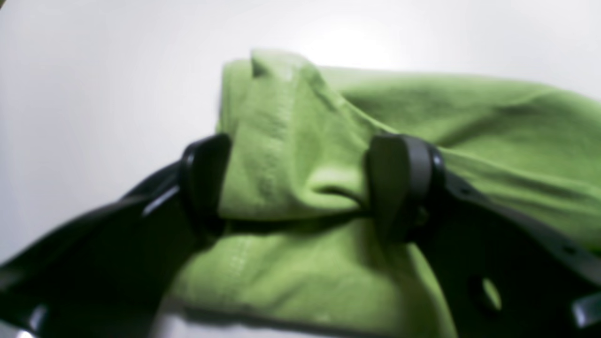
Less than 8 cm between the lens and point [309, 42]?
No

In this picture, how far from the camera is point [227, 42]?
13.0 cm

Which of point [126, 150] and point [210, 149] is at the greater distance from the camera?
Point [126, 150]

Is point [188, 160] nearer to the point the photo was taken from than point [382, 112]?
Yes

What's the depth to point [187, 80]?
12.5 cm

